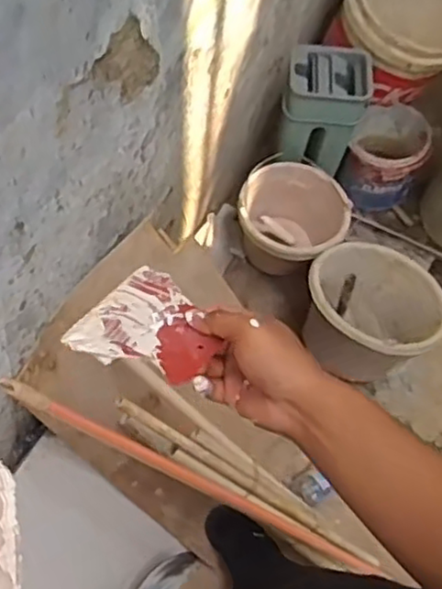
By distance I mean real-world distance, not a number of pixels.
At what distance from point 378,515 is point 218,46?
0.91m

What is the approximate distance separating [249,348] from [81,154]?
0.43 metres

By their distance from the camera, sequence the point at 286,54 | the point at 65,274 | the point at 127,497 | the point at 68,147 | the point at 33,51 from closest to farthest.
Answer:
1. the point at 33,51
2. the point at 68,147
3. the point at 65,274
4. the point at 127,497
5. the point at 286,54

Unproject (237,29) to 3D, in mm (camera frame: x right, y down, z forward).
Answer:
(23, -475, 1259)

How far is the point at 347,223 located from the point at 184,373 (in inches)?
49.32

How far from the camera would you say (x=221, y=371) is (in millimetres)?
578

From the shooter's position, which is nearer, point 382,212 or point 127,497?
point 127,497

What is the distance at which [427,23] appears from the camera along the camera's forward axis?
186.8 cm

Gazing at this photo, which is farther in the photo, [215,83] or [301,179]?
[301,179]

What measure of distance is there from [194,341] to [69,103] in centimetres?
36.0

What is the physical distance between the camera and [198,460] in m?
1.16

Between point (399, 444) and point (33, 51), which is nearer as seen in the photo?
point (399, 444)

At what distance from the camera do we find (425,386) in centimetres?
169.3

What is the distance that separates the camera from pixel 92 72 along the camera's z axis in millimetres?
785

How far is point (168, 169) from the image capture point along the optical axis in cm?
122.4

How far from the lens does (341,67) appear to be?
1.65 m

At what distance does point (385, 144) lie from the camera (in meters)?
1.97

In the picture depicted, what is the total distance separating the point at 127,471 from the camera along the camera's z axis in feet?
4.09

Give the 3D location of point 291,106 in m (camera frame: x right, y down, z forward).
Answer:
(0.151, -0.427, 1.611)

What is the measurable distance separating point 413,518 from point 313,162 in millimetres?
1321

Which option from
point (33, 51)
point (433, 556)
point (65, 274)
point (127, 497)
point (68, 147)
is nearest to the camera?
point (433, 556)

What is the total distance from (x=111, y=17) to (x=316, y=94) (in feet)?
2.92

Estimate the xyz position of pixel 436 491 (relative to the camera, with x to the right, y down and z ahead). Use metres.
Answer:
(0.139, 0.131, 0.467)
